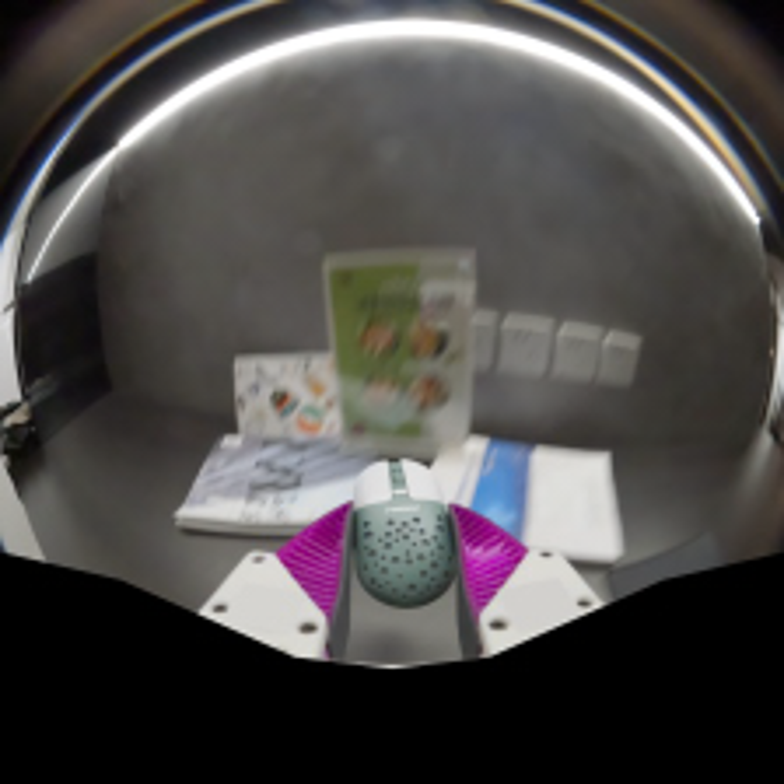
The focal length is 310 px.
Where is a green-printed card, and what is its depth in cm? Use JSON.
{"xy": [397, 320], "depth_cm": 42.8}
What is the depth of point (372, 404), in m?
0.487
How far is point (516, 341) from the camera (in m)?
0.483
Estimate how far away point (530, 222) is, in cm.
40.7
